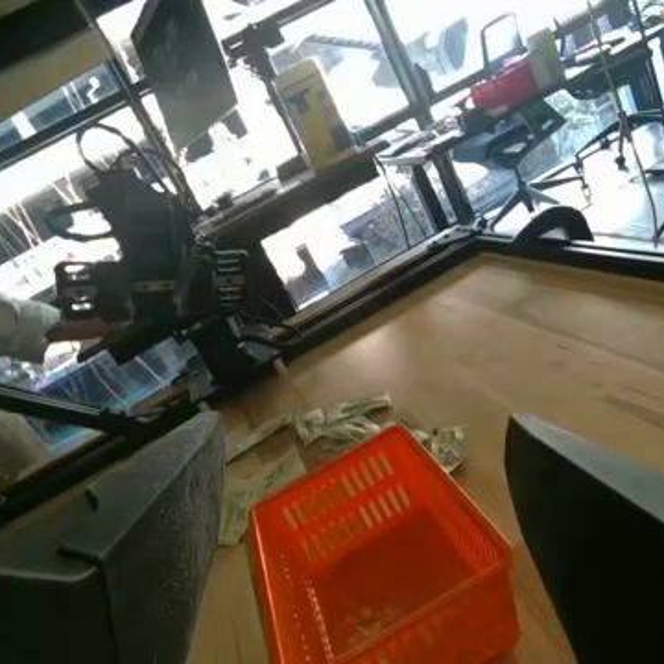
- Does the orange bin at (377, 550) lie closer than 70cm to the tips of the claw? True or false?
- true
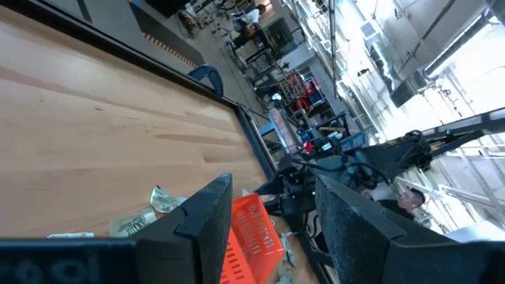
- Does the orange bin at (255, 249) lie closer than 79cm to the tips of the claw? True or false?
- true
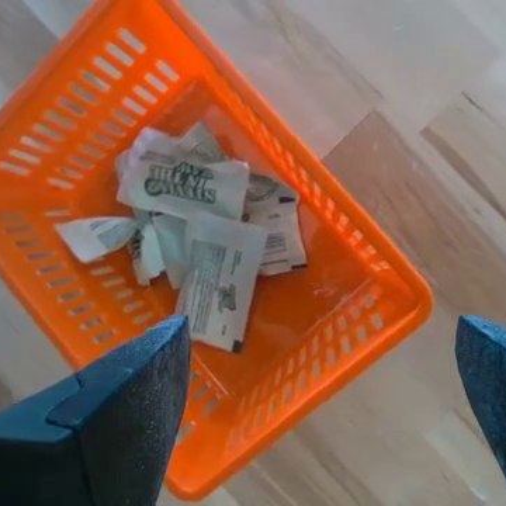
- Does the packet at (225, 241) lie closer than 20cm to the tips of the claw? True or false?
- true
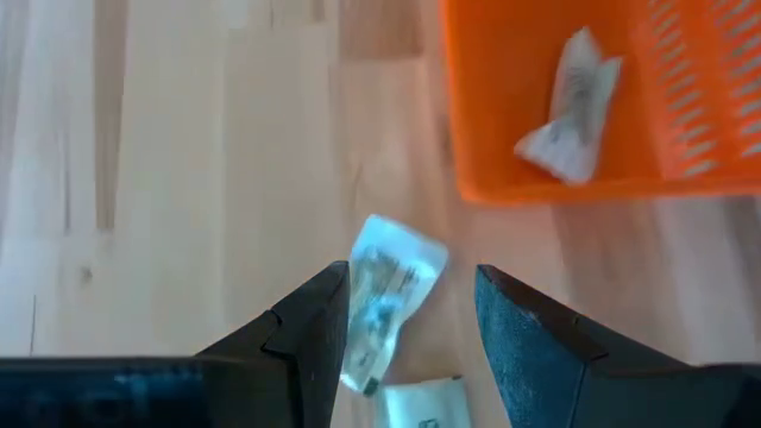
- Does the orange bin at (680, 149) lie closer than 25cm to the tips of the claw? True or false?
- true
